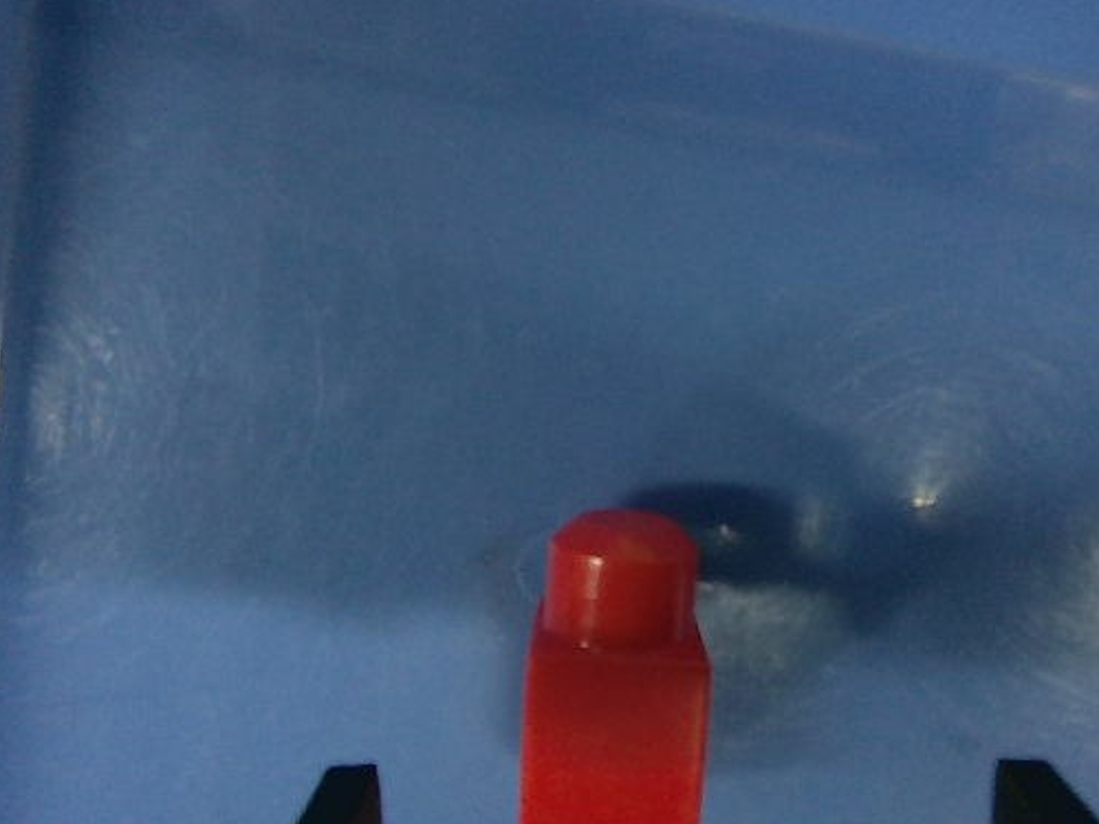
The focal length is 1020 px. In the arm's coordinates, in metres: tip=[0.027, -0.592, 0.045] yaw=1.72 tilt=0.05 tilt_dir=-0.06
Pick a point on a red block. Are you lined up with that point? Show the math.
Red block: pixel (619, 670)
Spot straight below the gripper: (689, 755)
Offset right in the picture ≈ -0.012 m
Offset up in the picture ≈ 0.014 m
Picture right, in the arm's axes = (cos(yaw), sin(yaw)) = (cos(1.72), sin(1.72)) = (-0.149, 0.989)
Picture up, in the arm's axes = (-sin(yaw), cos(yaw)) = (-0.989, -0.149)
Move = offset right × picture right + offset up × picture up = -0.012 × (-0.149, 0.989) + 0.014 × (-0.989, -0.149) = (-0.012, -0.014) m
Goal = tip + move = (0.027, -0.592) + (-0.012, -0.014) = (0.015, -0.606) m
Length of the move = √((-0.012)² + (-0.014)²) = 0.018 m
Lined up (within 0.02 m)? 0.018 < 0.02, so yes
